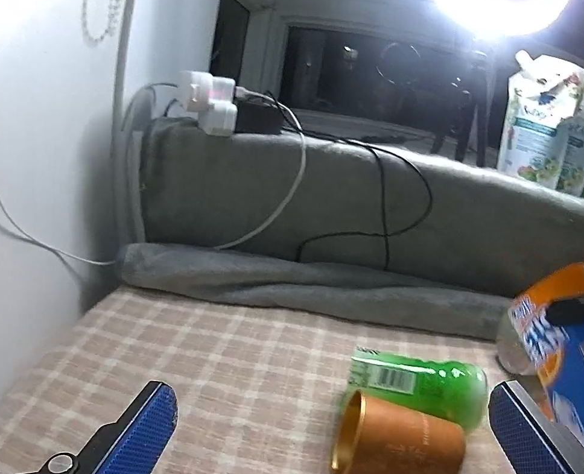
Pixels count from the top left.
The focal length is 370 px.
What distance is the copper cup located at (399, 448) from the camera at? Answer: 197 mm
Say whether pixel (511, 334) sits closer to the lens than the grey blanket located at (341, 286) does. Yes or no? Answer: Yes
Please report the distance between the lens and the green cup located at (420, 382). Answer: 257 mm
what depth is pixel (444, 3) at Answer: 408 mm
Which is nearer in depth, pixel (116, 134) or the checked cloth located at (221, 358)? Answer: The checked cloth located at (221, 358)
